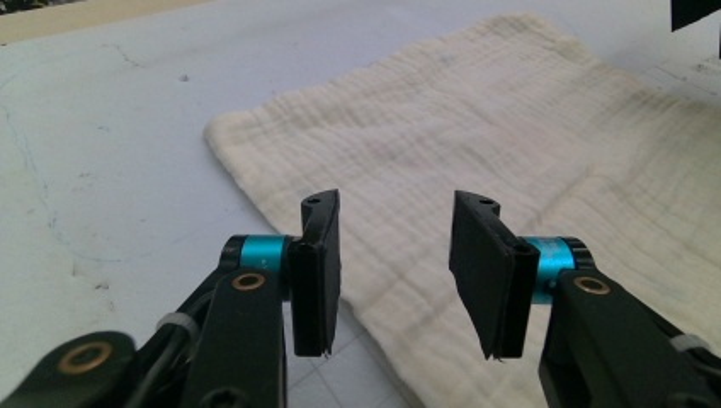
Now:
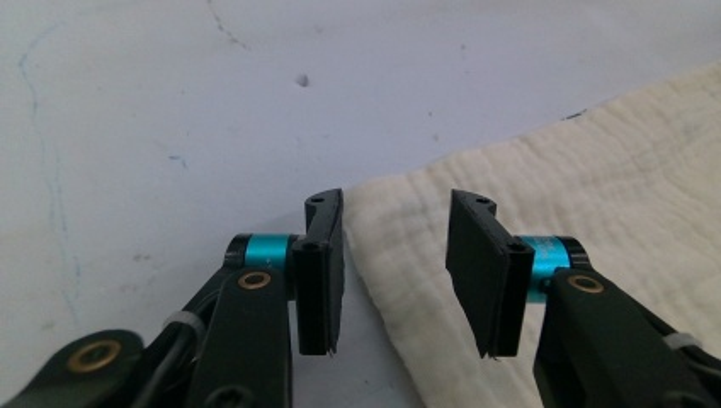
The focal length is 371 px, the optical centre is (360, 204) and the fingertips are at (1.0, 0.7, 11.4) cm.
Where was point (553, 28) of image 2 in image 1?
[363, 22]
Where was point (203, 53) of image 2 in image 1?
[115, 75]
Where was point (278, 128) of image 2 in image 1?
[168, 104]
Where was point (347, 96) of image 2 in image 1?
[214, 81]
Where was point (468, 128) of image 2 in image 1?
[295, 83]
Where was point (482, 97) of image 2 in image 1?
[306, 66]
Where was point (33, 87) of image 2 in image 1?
[5, 106]
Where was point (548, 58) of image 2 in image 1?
[356, 39]
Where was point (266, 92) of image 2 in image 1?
[159, 88]
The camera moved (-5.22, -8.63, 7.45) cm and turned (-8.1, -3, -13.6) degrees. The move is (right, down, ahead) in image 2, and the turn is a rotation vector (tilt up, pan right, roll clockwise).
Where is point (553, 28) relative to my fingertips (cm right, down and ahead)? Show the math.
In image 1: (363, 22)
Lens distortion: small
Corrected for the turn = (363, 22) rotated by (8.1, 3, 13.6) degrees = (437, -40)
Disparity in x = 437 - 553 = -116 px
Pixels from centre = 437 - 360 = 77 px
Depth = (focal length * move right - pixels from centre * move ahead) / disparity = (371 * (-5.22) - 77 * 7.45) / (-116) = (-1936.62 - 573.65) / (-116) = -2510.27 / (-116) = 21.6 cm
Right of the camera ~ 11.4 cm
Down from the camera ~ -10.4 cm
Offset = (right, down, depth) - fingertips = (11.4, -10.4, 21.6) - (1.0, 0.7, 11.4) = (10.4, -11.1, 10.2) cm
Would the fingertips close on that exact spot? no
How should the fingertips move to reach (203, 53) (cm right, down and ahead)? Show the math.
In image 1: (115, 75)
Lens distortion: small
Corrected for the turn = (115, 75) rotated by (8.1, 3, 13.6) degrees = (170, -37)
Disparity in y = -37 - 53 = -90 px
Pixels from centre = -37 - 204 = -241 px
Depth = (focal length * move down - pixels from centre * move ahead) / disparity = (371 * (-8.63) - (-241) * 7.45) / (-90) = (-3201.73 - (-1795.45)) / (-90) = -1406.28 / (-90) = 15.6 cm
Right of the camera = (x - centre x) * depth / focal length = (203 - 360) * 15.6 / 371 = -6.6 cm
Down from the camera = (y - centre y) * depth / focal length = (53 - 204) * 15.6 / 371 = -6.3 cm
Offset = (right, down, depth) - fingertips = (-6.6, -6.3, 15.6) - (1.0, 0.7, 11.4) = (-7.6, -7.0, 4.2) cm
Would the fingertips close on that exact spot? no
